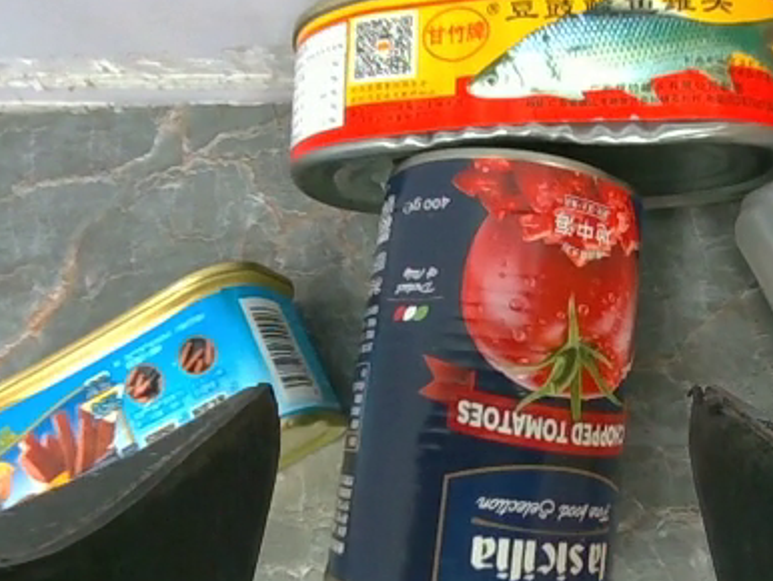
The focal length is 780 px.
**Question:** Which direction, left or right as seen by the camera, moves the oval can at pixel 657,71 horizontally farther from the labelled can at pixel 475,513?
**Answer:** Right.

**Question:** If the labelled can at pixel 475,513 were nudged slightly to the left in the image, would the gap between it and the oval can at pixel 657,71 in the photo shrink?
**Answer:** No.

